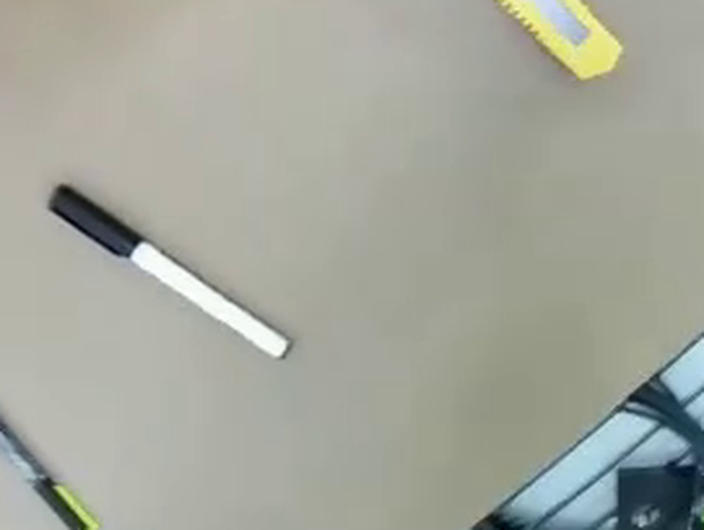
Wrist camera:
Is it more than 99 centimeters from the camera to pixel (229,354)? No
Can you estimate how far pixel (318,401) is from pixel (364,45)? 17.6 centimeters
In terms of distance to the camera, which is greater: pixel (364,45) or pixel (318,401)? Pixel (318,401)
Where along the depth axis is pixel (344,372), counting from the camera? 45.5 centimeters
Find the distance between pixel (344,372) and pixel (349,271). 5.3 centimeters
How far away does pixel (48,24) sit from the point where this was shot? 41.9 centimeters
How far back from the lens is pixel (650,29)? 37.5 centimeters
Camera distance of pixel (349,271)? 43.6 centimeters
